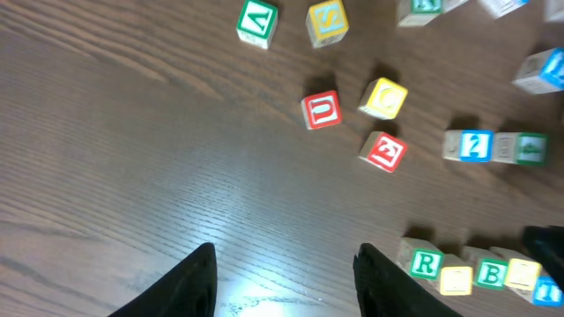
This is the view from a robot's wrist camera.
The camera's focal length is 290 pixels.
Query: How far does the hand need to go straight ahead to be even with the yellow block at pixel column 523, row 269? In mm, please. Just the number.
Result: 136
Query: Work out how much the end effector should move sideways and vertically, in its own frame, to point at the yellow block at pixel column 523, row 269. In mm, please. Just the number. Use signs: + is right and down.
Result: 241, 153
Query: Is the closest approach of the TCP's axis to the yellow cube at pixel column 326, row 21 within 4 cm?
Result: no
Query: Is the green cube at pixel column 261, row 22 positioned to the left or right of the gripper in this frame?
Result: left
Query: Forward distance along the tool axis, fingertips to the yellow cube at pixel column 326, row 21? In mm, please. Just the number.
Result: 215
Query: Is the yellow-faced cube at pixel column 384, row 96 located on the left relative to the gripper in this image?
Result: no
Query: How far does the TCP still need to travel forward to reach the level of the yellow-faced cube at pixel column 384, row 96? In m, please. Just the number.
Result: 0.192
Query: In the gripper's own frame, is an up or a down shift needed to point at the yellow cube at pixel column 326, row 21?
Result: up
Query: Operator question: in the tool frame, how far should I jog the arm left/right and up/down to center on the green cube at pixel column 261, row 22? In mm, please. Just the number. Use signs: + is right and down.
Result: -20, -70
